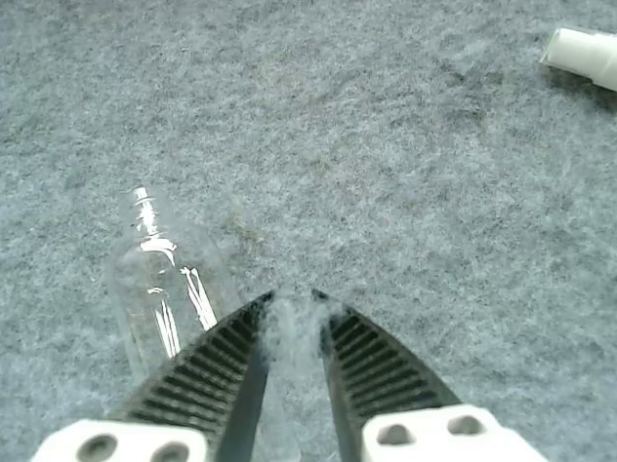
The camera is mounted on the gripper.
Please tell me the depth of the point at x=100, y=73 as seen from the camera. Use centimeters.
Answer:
22.1
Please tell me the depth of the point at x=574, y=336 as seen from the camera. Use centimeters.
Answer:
16.6
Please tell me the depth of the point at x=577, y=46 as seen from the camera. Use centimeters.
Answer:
18.8
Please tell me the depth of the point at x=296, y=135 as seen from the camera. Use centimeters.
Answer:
20.1
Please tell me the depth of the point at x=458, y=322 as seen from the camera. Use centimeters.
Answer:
17.0
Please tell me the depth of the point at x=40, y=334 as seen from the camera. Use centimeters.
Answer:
18.2
